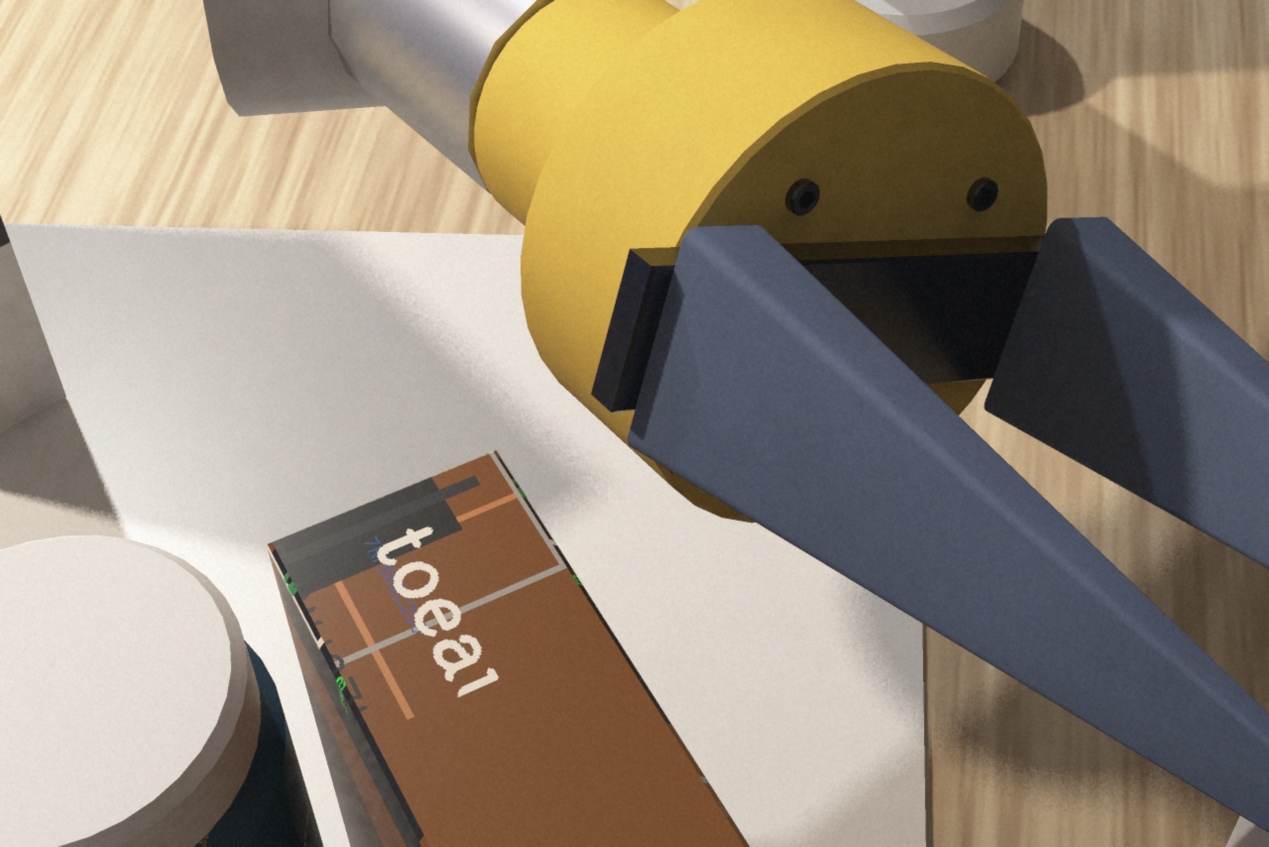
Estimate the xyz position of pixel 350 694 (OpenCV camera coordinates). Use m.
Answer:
(-0.037, 0.036, 0.275)

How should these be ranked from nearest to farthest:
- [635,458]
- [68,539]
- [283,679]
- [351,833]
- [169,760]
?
[169,760], [68,539], [351,833], [283,679], [635,458]

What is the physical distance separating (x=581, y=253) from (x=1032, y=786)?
22.0cm

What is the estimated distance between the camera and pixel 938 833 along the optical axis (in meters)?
0.450

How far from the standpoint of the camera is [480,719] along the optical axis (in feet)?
0.889

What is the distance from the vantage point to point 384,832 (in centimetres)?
29.5

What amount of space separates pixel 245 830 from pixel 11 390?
0.842 feet

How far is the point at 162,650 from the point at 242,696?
0.014 metres

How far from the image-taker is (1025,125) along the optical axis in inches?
11.70

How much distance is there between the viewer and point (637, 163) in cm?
28.1

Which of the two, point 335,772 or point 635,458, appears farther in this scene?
point 635,458

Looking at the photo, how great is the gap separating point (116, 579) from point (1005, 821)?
0.220 meters

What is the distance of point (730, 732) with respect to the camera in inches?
18.38

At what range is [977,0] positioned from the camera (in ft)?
1.921

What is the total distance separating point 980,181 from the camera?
297 mm

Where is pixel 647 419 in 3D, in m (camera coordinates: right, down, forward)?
(0.002, -0.001, 0.272)

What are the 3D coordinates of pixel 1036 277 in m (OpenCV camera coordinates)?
(0.058, -0.021, 0.304)

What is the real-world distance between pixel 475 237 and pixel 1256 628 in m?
0.232

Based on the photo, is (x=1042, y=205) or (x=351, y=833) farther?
(x=351, y=833)

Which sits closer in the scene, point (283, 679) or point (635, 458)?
point (283, 679)

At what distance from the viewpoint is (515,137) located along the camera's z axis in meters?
0.324

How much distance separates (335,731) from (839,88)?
0.383ft

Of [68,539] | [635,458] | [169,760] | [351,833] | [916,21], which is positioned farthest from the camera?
[916,21]
